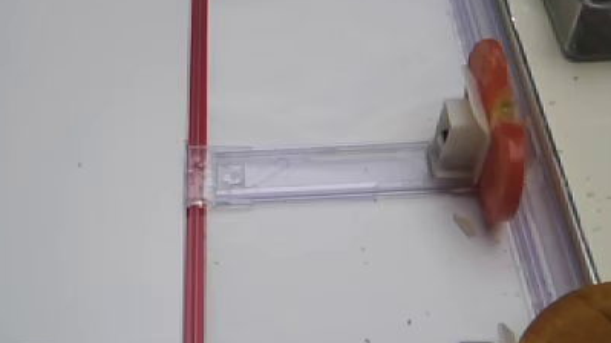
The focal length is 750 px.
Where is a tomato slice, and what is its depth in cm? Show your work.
Location: (503, 172)
Opposite edges: (500, 221), (503, 123)
Size in pixels = sqrt((503 - 500)^2 + (221 - 123)^2) = 98 px
True size ≈ 4.6 cm
Depth = focal length * true size / size in pixels = 750 * 4.6 / 98 = 35.2 cm
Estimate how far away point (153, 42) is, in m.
0.470
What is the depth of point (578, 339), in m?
0.306
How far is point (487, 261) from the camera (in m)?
0.374
